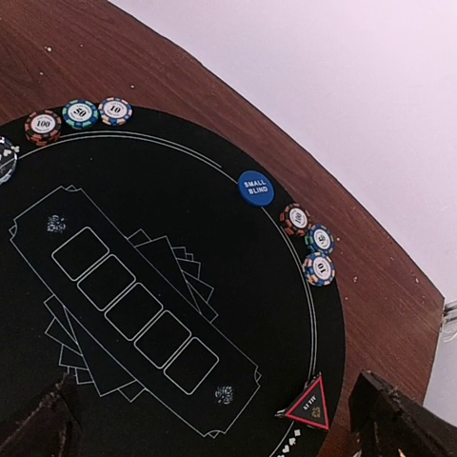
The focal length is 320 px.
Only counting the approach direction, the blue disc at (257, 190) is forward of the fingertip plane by 30.6 centimeters.
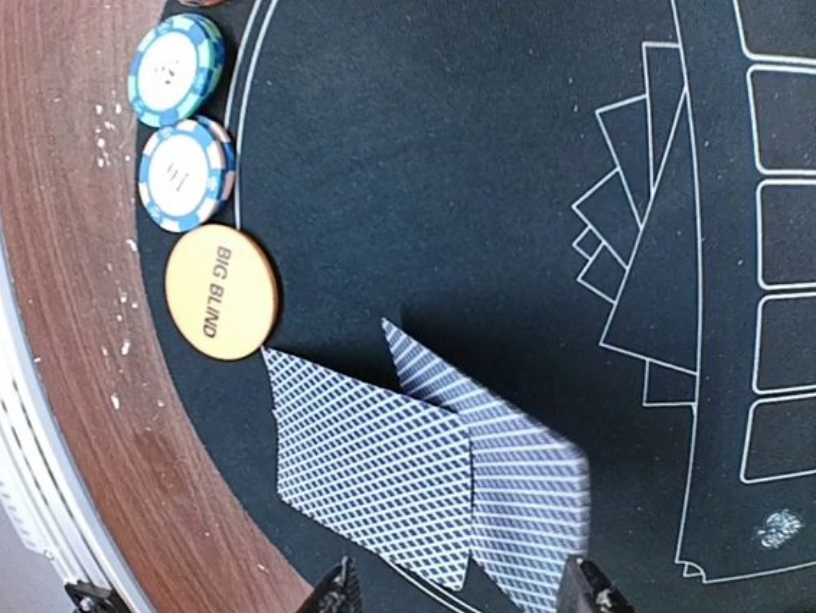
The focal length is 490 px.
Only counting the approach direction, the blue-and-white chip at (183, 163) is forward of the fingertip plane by 9.1 centimeters.
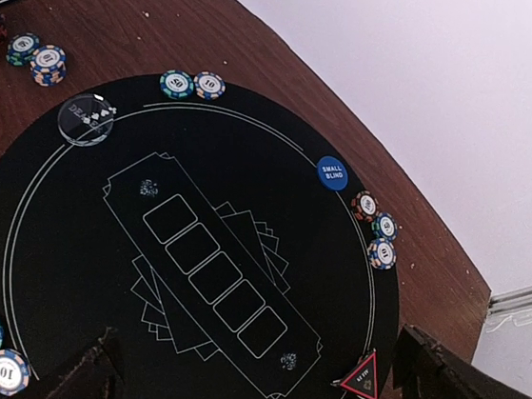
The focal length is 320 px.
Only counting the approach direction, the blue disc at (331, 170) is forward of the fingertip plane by 31.9 centimeters.
